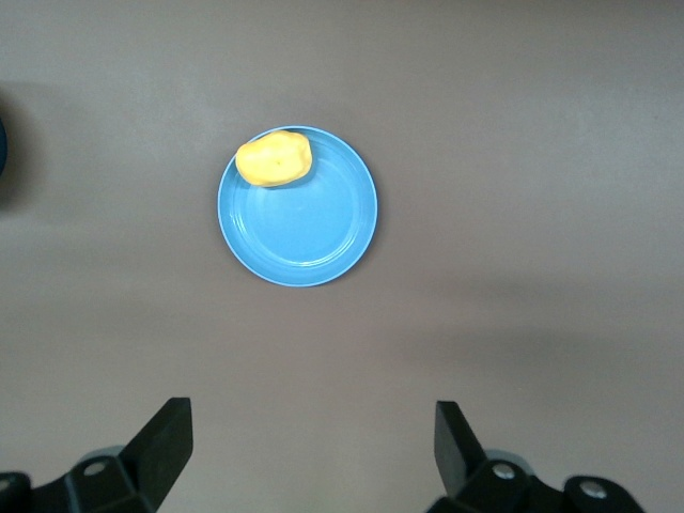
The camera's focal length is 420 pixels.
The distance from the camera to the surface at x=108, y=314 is 57.2cm.
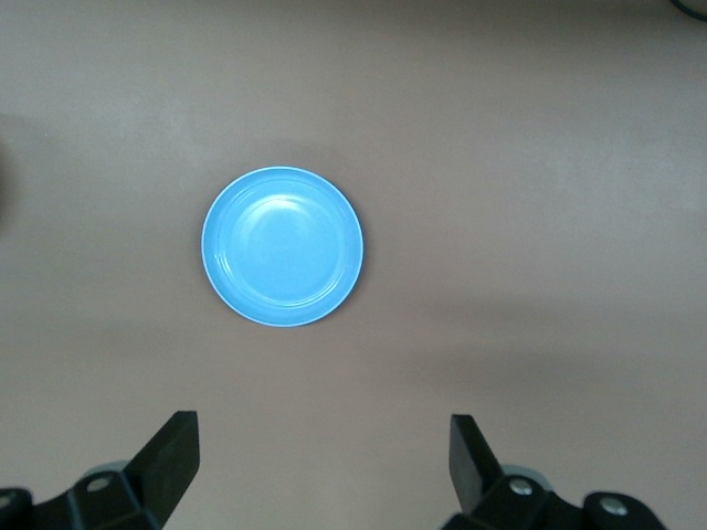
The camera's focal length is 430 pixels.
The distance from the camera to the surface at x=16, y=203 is 53.9cm.
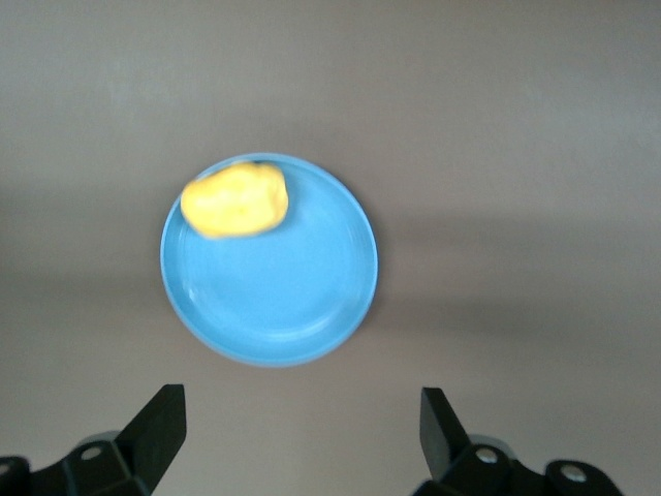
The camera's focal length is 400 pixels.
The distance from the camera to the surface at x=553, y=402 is 41.2cm.
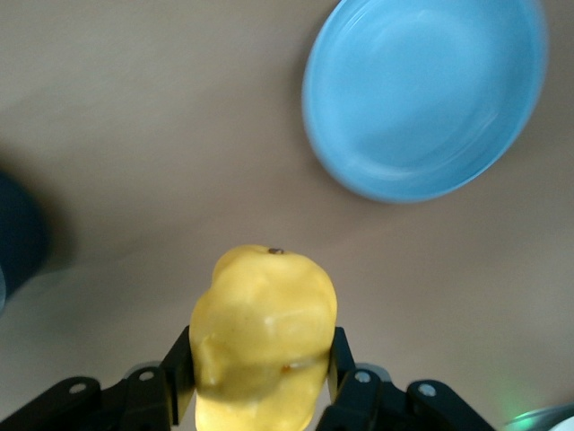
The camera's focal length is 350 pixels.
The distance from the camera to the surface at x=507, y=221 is 37.3cm.
